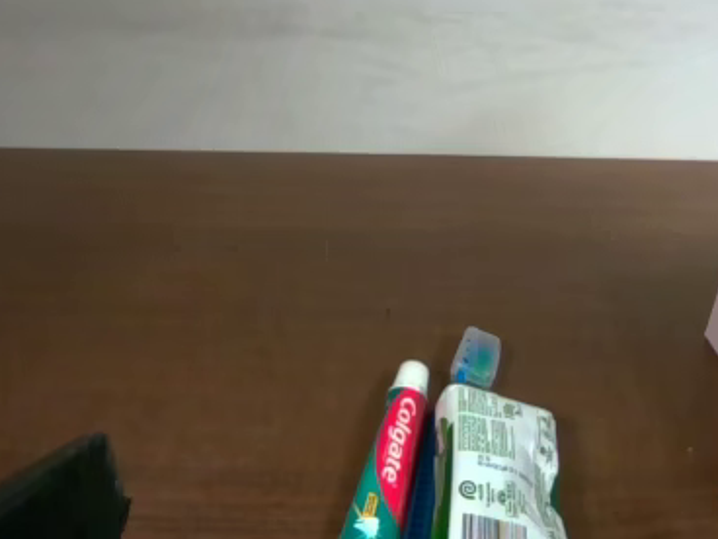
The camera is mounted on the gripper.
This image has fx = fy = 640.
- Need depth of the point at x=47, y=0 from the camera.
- 0.584m.
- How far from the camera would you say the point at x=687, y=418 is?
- 0.314m.
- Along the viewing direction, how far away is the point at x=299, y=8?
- 0.556m.
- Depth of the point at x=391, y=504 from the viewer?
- 0.267m.
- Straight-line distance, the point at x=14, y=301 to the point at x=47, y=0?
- 0.302m.
